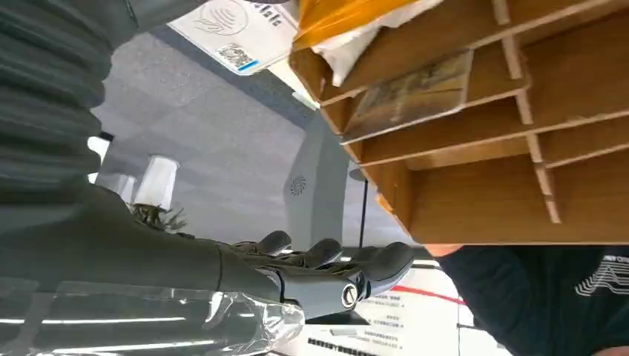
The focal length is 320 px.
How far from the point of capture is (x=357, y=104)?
214 mm

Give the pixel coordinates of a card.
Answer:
(409, 90)
